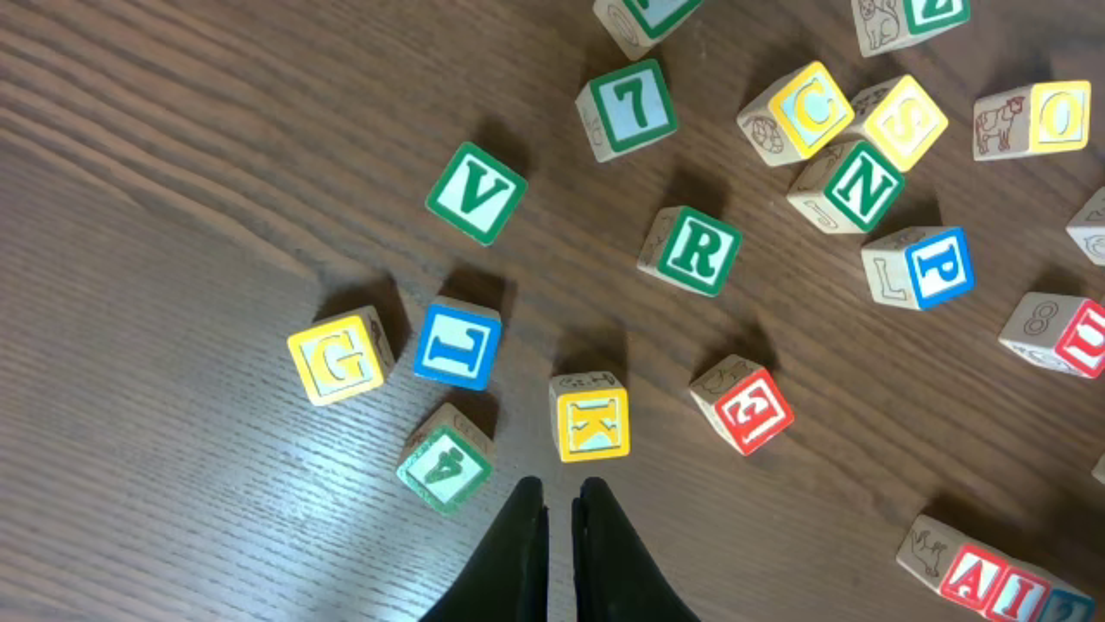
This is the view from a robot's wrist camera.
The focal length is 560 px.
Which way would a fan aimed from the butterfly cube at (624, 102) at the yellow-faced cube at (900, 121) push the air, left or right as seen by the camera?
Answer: right
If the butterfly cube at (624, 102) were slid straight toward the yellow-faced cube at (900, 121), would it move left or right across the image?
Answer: right
